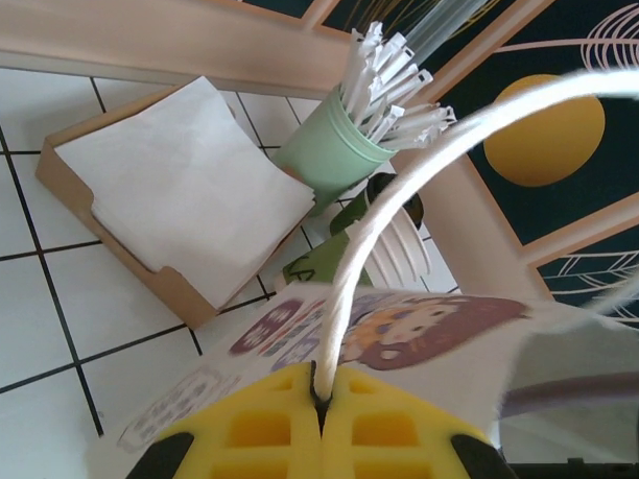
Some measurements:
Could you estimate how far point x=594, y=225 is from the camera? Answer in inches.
25.1 in
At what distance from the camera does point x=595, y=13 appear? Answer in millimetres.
593 mm
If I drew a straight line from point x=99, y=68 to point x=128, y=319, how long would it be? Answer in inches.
11.9 in
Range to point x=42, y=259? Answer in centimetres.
34.4 cm
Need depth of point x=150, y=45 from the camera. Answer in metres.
0.498 m
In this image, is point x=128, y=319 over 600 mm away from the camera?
no
